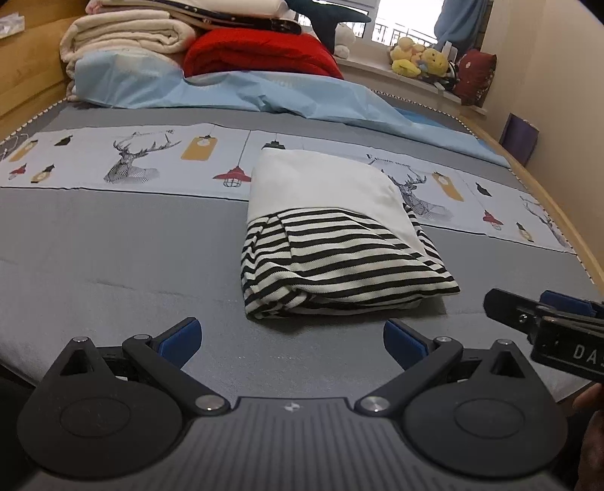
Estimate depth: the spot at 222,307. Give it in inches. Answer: 12.7 inches
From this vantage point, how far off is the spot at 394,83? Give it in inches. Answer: 48.4 inches
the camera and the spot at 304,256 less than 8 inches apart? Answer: no
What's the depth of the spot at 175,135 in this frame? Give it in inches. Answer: 24.2 inches
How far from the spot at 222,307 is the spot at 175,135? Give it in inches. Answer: 20.1 inches
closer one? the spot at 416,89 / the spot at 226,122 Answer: the spot at 226,122
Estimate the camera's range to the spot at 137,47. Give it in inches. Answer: 26.8 inches
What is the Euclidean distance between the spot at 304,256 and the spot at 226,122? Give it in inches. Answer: 22.9 inches
